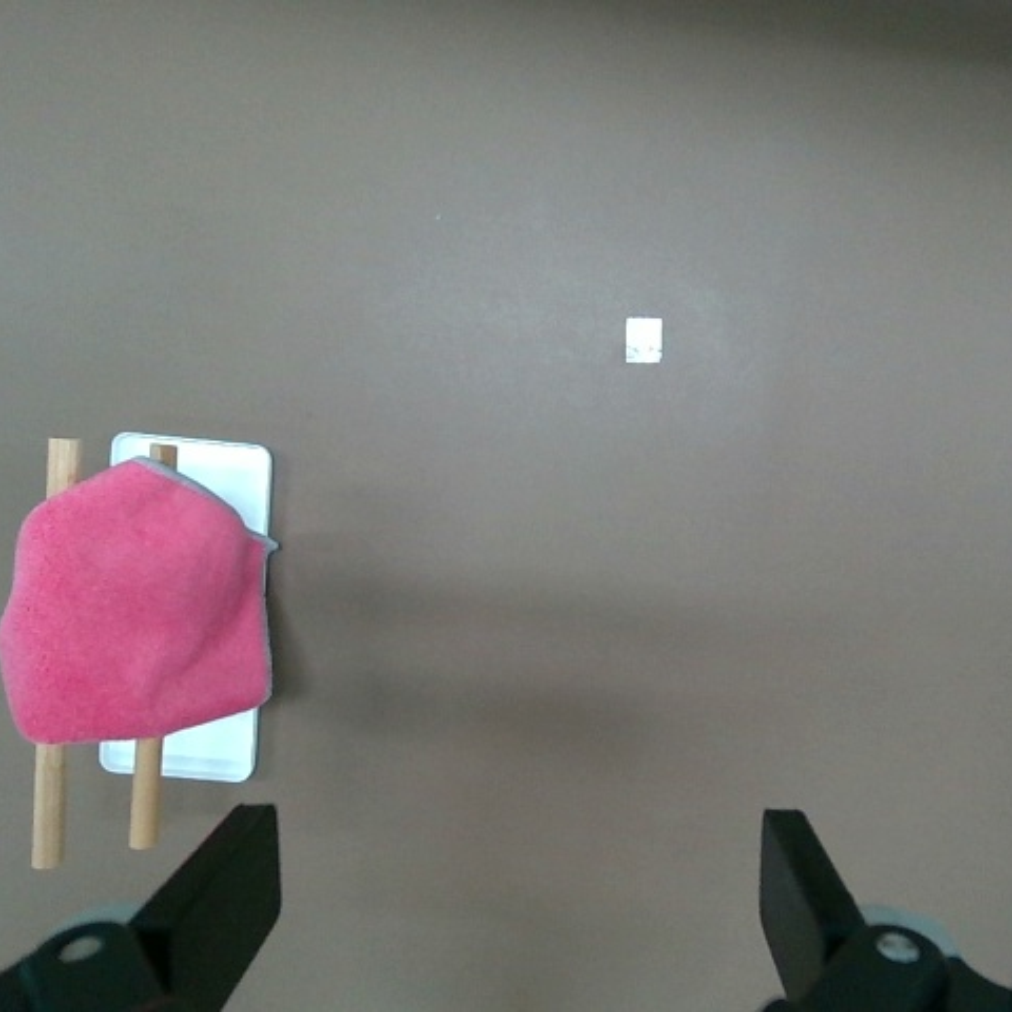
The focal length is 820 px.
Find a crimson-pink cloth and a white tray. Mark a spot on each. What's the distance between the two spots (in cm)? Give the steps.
Crimson-pink cloth: pixel (131, 631), depth ≈ 44.5 cm
White tray: pixel (216, 749), depth ≈ 57.3 cm
Offset in the image plane ≈ 10.2 cm
Depth offset = 57.3 - 44.5 = 12.8 cm
Total distance = √(offset in the image plane² + depth offset²) = √(10.2² + 12.8²) = 16.4 cm
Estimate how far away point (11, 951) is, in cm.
58.9
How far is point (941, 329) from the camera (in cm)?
56.8
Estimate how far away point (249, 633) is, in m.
0.515
